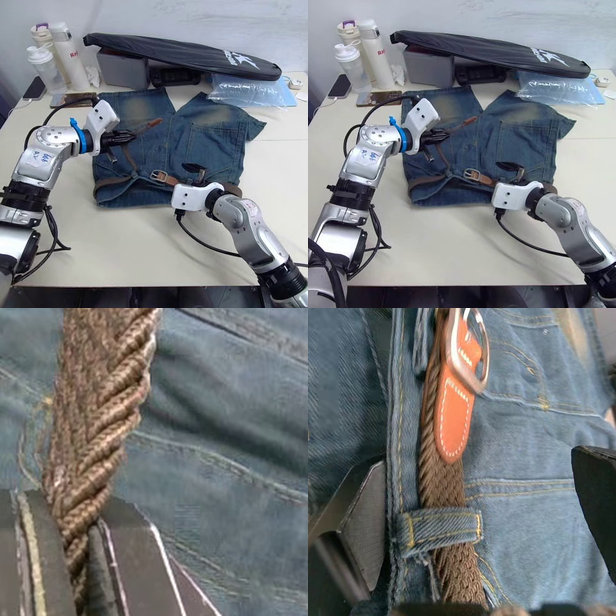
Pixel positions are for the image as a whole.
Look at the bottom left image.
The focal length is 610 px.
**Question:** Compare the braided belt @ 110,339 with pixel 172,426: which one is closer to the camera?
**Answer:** The braided belt @ 110,339.

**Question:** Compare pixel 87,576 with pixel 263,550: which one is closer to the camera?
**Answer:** Pixel 87,576.

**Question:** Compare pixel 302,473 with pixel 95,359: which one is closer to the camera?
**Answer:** Pixel 95,359.

